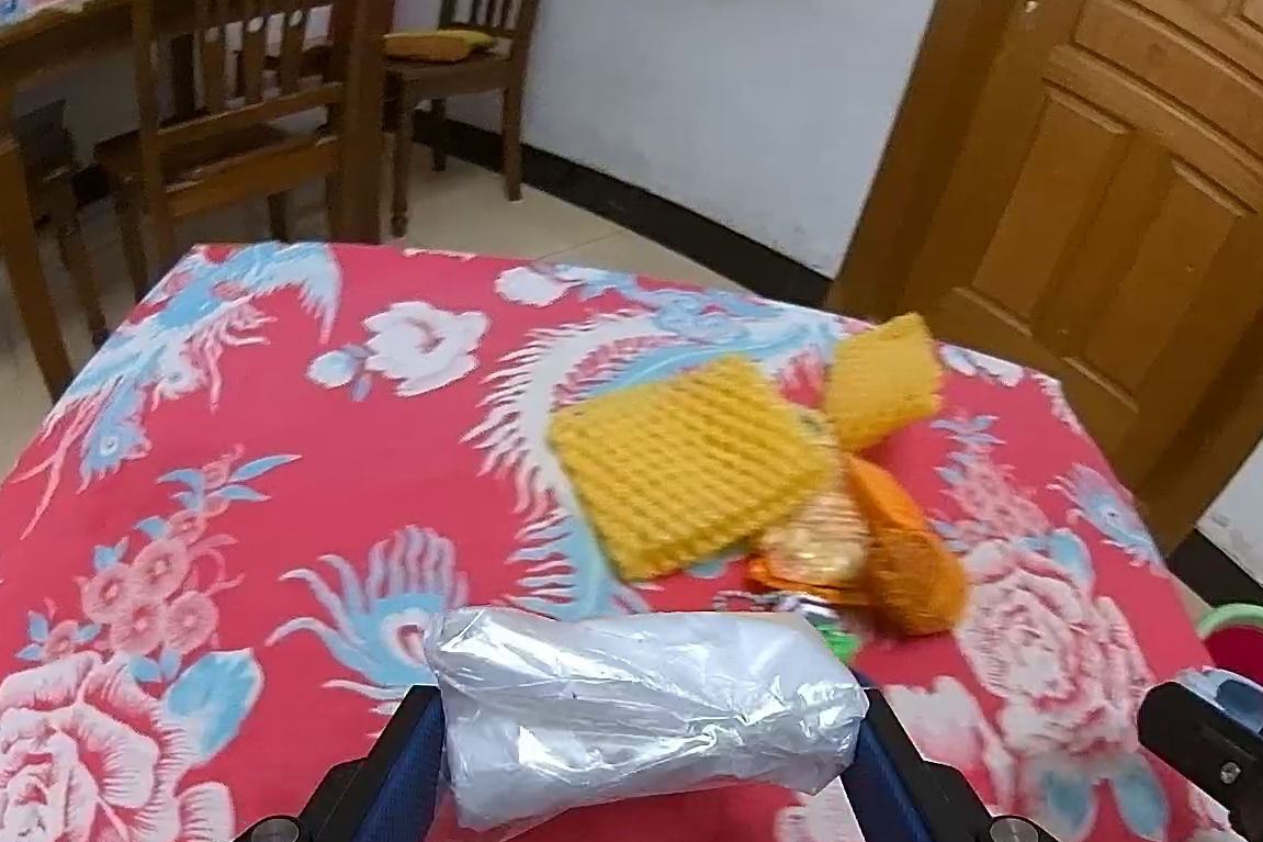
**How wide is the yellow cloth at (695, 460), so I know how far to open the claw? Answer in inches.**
3.3

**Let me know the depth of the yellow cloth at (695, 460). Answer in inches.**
9.3

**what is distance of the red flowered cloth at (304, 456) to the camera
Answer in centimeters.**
23.5

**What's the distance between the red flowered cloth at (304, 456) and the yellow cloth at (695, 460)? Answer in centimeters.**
14.8

